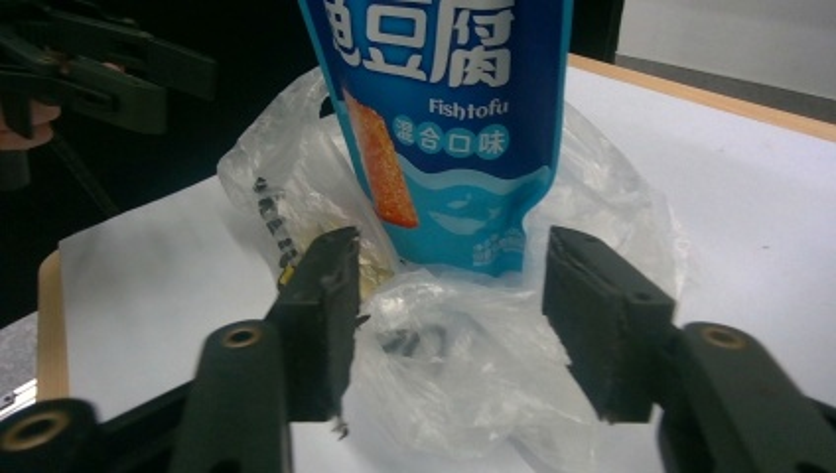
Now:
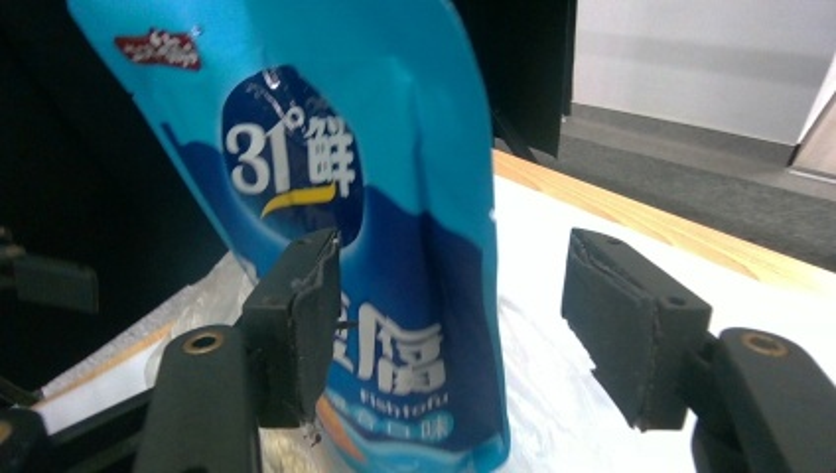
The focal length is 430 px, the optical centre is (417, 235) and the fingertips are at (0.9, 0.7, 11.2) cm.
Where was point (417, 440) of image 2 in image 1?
[474, 157]
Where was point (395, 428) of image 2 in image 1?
[456, 141]
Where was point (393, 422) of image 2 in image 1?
[455, 134]
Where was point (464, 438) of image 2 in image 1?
[517, 163]
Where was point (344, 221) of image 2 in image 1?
out of view
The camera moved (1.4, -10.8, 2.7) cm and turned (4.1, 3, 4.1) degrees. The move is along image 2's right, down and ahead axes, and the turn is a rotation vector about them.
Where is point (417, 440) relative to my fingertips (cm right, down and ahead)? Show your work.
In image 1: (474, 157)
Lens distortion: small
With the camera's turn undone = (474, 157) rotated by (-4.1, -3, -4.1) degrees = (446, 186)
Disparity in y = 186 − 440 = -254 px
Pixels from centre = 186 − 235 = -49 px
Depth = (focal length × move down − pixels from centre × move ahead) / disparity = (430 × (-10.8) − (-49) × 2.7) / (-254) = (-4644 − (-132.3)) / (-254) = -4511.7 / (-254) = 17.8 cm
Right of the camera = (x − centre x) × depth / focal length = (417 − 417) × 17.8 / 430 = 0.0 cm
Down from the camera = (y − centre y) × depth / focal length = (440 − 235) × 17.8 / 430 = 8.5 cm
From the fingertips = (right, down, depth) − fingertips = (0.0, 8.5, 17.8) − (0.9, 0.7, 11.2) = (-0.9, 7.8, 6.6) cm
Would the fingertips close on that exact spot? no
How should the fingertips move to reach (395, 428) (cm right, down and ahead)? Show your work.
In image 1: (456, 141)
Lens distortion: small
With the camera's turn undone = (456, 141) rotated by (-4.1, -3, -4.1) degrees = (427, 171)
Disparity in y = 171 − 428 = -257 px
Pixels from centre = 171 − 235 = -64 px
Depth = (focal length × move down − pixels from centre × move ahead) / disparity = (430 × (-10.8) − (-64) × 2.7) / (-257) = (-4644 − (-172.8)) / (-257) = -4471.2 / (-257) = 17.4 cm
Right of the camera = (x − centre x) × depth / focal length = (395 − 417) × 17.4 / 430 = -0.9 cm
Down from the camera = (y − centre y) × depth / focal length = (428 − 235) × 17.4 / 430 = 7.8 cm
From the fingertips = (right, down, depth) − fingertips = (-0.9, 7.8, 17.4) − (0.9, 0.7, 11.2) = (-1.8, 7.1, 6.2) cm
Would the fingertips close on that exact spot? no
